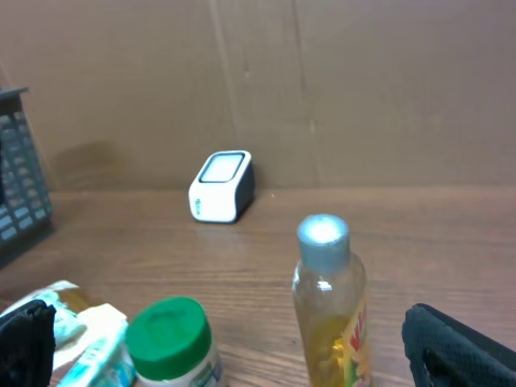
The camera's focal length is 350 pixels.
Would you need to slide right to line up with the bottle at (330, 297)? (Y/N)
Y
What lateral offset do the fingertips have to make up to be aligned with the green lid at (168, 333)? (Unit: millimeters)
55 mm left
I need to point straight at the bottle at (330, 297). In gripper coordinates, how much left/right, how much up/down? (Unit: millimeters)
56 mm right; 76 mm down
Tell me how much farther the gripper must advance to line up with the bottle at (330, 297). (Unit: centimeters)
about 9.6 cm
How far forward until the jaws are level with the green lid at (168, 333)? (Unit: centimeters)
about 12.7 cm
